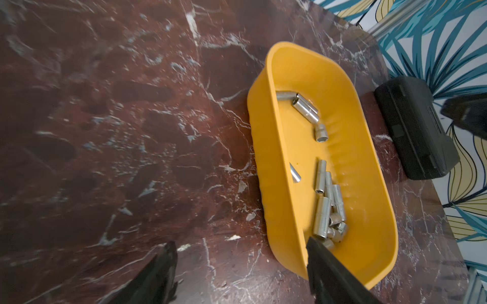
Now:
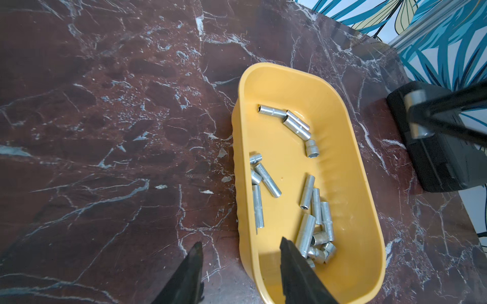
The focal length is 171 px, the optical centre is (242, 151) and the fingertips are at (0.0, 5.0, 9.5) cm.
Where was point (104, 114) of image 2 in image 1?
[93, 169]
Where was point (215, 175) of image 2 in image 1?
[238, 215]
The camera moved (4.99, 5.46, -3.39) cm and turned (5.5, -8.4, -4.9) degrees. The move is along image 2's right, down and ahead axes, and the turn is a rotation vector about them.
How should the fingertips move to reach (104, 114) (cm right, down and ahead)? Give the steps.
In image 1: (93, 169)
Lens distortion: small
Without the rotation = (93, 169) rotated by (-5.5, 8.4, 4.9) degrees = (130, 172)
Disparity in y = 172 - 114 = 58 px
Pixels from centre = 172 - 151 = 21 px
Depth = (focal length · move down - pixels from centre · move ahead) / disparity = (171 · 5.46 - 21 · (-3.39)) / 58 = (933.66 - (-71.19)) / 58 = 1004.85 / 58 = 17.3 cm
Right of the camera ≈ -14.1 cm
Down from the camera ≈ -3.5 cm
From the fingertips = (right, down, depth) - fingertips = (-14.1, -3.5, 17.3) - (0.0, 5.0, 9.5) = (-14.1, -8.5, 7.8) cm
Would the fingertips close on that exact spot? no
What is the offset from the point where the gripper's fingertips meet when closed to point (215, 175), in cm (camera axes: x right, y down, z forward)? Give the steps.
In image 1: (238, 215)
Lens distortion: small
Without the rotation = (238, 215) rotated by (-5.5, 8.4, 4.9) degrees = (257, 235)
Disparity in y = 235 - 175 = 60 px
Pixels from centre = 235 - 151 = 84 px
Depth = (focal length · move down - pixels from centre · move ahead) / disparity = (171 · 5.46 - 84 · (-3.39)) / 60 = (933.66 - (-284.76)) / 60 = 1218.42 / 60 = 20.3 cm
Right of the camera ≈ -3.3 cm
Down from the camera ≈ 2.7 cm
From the fingertips = (right, down, depth) - fingertips = (-3.3, 2.7, 20.3) - (0.0, 5.0, 9.5) = (-3.3, -2.3, 10.8) cm
Would the fingertips close on that exact spot? no
